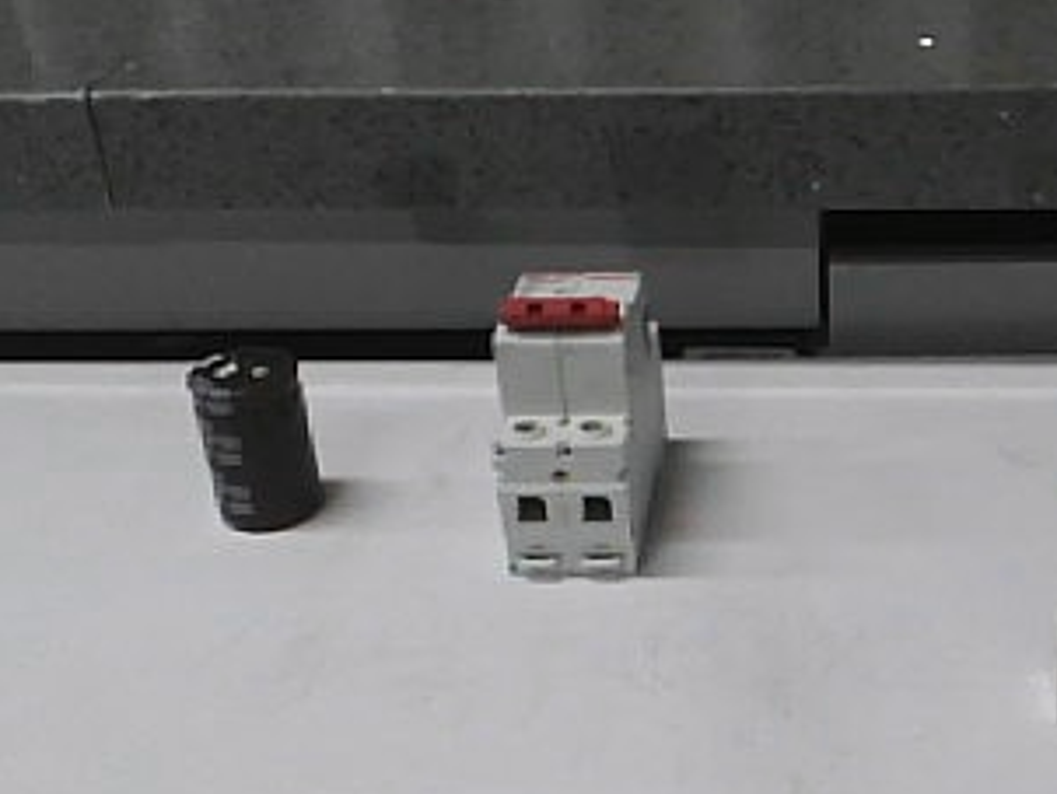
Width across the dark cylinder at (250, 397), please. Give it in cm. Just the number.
2.7

